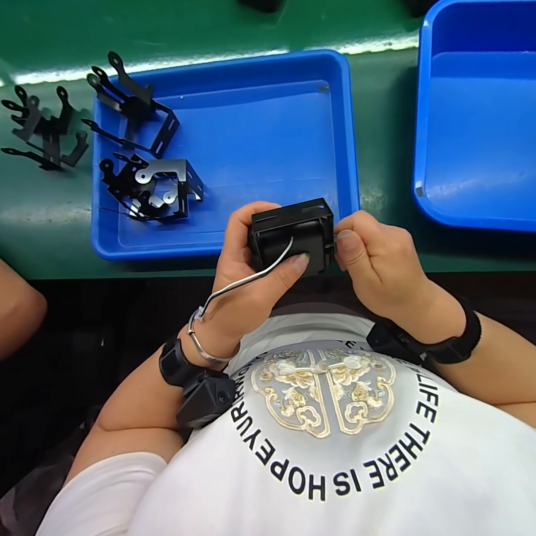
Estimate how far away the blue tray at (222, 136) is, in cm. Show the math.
Endpoints: (92, 158), (357, 159)
Physical size: about 34.5 cm
Apparent size = sqrt((357 - 92)^2 + (159 - 158)^2) = 265 px
Focal length: about 240 px
Depth = focal length * physical size / apparent size = 240 * 34.5 / 265 = 31.2 cm
